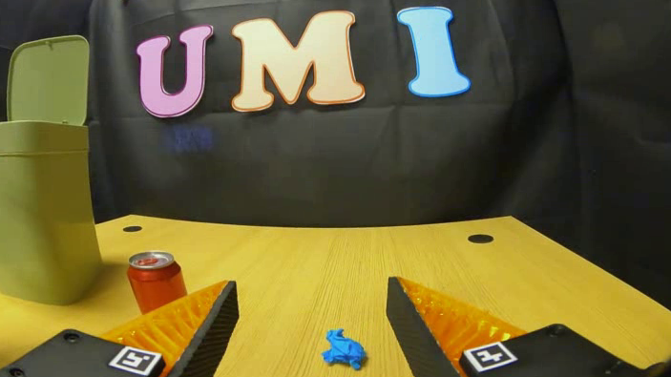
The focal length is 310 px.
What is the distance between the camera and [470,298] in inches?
14.60

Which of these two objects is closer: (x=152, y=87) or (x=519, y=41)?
(x=519, y=41)

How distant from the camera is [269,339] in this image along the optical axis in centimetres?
30.9

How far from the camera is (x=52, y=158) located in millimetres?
272

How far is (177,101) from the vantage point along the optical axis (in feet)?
2.510

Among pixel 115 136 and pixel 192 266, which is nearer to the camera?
pixel 192 266

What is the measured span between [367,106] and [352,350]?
588mm

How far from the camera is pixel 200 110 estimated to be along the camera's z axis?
760mm

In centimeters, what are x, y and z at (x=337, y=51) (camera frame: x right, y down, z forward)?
(1.1, -37.6, 69.1)

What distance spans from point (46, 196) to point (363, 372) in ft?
1.409

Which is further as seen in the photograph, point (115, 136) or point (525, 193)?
point (115, 136)

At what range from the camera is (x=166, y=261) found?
0.302 metres

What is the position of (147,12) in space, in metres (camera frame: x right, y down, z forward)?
(-0.613, -0.659, 0.741)

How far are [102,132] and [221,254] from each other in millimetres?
712

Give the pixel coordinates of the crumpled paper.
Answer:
[344,348]

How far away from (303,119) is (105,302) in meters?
0.605

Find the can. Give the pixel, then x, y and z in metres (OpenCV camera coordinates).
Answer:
(155, 281), at (-0.189, 0.117, 0.281)

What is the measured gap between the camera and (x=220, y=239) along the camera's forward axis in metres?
0.666

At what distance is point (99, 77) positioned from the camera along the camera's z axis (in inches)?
31.32

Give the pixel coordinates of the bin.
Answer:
(32, 215)
